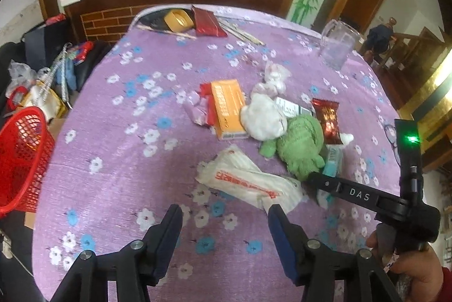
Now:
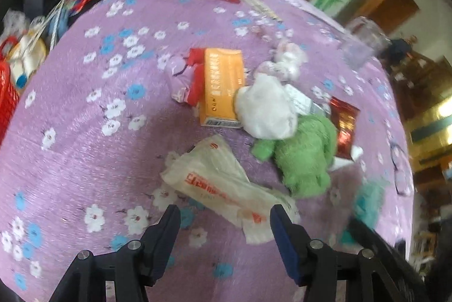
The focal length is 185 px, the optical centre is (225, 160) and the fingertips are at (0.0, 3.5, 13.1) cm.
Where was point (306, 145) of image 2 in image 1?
[297, 137]
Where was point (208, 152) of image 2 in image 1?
[228, 156]
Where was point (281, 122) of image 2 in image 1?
[275, 124]
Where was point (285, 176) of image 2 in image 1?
[288, 165]
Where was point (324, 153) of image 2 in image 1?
[313, 140]
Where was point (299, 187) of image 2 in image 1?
[300, 170]
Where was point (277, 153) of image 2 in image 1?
[278, 149]
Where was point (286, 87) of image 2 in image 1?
[276, 100]
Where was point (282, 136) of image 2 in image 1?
[278, 134]
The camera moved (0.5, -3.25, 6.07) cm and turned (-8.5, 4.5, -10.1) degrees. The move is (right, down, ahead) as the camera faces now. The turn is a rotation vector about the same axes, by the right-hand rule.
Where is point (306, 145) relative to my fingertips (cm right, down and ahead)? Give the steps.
Same point in image 1: (297, 137)
Lens distortion: small
With the camera's turn undone = (297, 137) rotated by (8.5, -4.5, 10.1) degrees = (288, 121)
Parallax in y = 121 - 145 = -24 px
Pixels from centre = 121 - 160 = -39 px
Depth = (focal length * move down - pixels from centre * move ahead) / parallax = (185 * (-3.25) - (-39) * 6.07) / (-24) = (-601.25 - (-236.73)) / (-24) = -364.52 / (-24) = 15.2 cm
Right of the camera ≈ 7.1 cm
Down from the camera ≈ -1.3 cm
Offset = (right, down, depth) - fingertips = (7.1, -1.3, 15.2) - (0.0, 3.5, 13.1) = (7.1, -4.8, 2.1) cm
If I closed now, would that point be between the fingertips? no
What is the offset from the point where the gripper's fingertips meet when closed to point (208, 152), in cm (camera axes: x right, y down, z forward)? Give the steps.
Same point in image 1: (228, 156)
Lens distortion: small
With the camera's turn undone = (228, 156) rotated by (8.5, -4.5, 10.1) degrees = (217, 128)
Parallax in y = 128 - 152 = -24 px
Pixels from centre = 128 - 160 = -32 px
Depth = (focal length * move down - pixels from centre * move ahead) / parallax = (185 * (-3.25) - (-32) * 6.07) / (-24) = (-601.25 - (-194.24)) / (-24) = -407.01 / (-24) = 17.0 cm
Right of the camera = (x - centre x) * depth / focal length = (208 - 225) * 17.0 / 185 = -1.6 cm
Down from the camera = (y - centre y) * depth / focal length = (152 - 160) * 17.0 / 185 = -0.7 cm
Offset = (right, down, depth) - fingertips = (-1.6, -0.7, 17.0) - (0.0, 3.5, 13.1) = (-1.6, -4.2, 3.9) cm
If I closed now, would that point be between the fingertips? no
